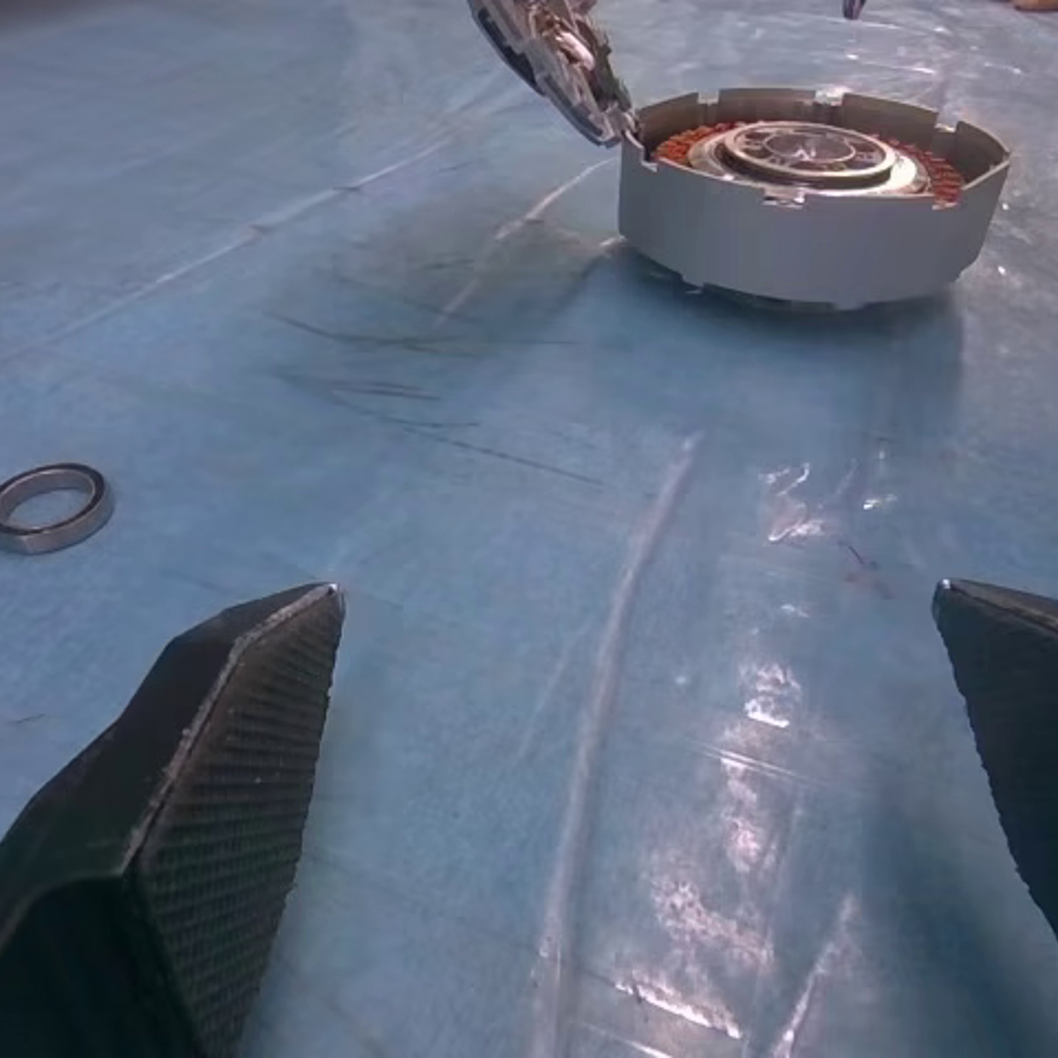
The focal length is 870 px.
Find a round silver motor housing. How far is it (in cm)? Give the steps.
Position in the image: (781, 241)
Opposite edges: (623, 171), (990, 219)
Size in pixels = √((990 − 623)² + (219 − 171)²) = 370 px
Real size ≈ 8.4 cm
Distance from the camera = focal length × real size / size in pixels = 870 × 8.4 / 370 = 19.8 cm
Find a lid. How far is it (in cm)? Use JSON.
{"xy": [547, 42], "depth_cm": 18.6}
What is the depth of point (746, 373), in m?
0.19
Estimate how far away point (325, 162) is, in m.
0.28
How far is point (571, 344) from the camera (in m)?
0.20
